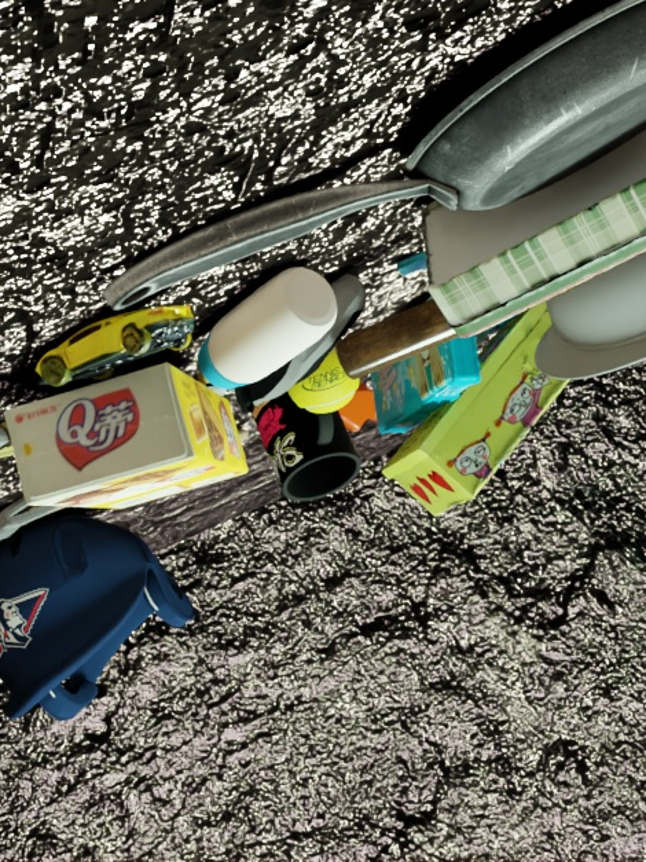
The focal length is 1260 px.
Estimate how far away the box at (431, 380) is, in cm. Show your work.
Opposite edges: (375, 409), (481, 354)
Actual size ≈ 11.7 cm
Size in the image = √((481 - 375)² + (409 - 354)²) = 119 px
Depth = focal length · actual size / size in the image = 1260 · 11.7 / 119 = 123.9 cm
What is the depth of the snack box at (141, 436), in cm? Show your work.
Opposite edges: (17, 473), (231, 410)
Actual size ≈ 15.3 cm
Size in the image = √((231 - 17)² + (473 - 410)²) = 223 px
Depth = focal length · actual size / size in the image = 1260 · 15.3 / 223 = 86.4 cm
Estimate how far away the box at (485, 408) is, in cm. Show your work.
Opposite edges: (549, 314), (394, 481)
Actual size ≈ 22.5 cm
Size in the image = √((549 - 394)² + (481 - 314)²) = 228 px
Depth = focal length · actual size / size in the image = 1260 · 22.5 / 228 = 124.3 cm
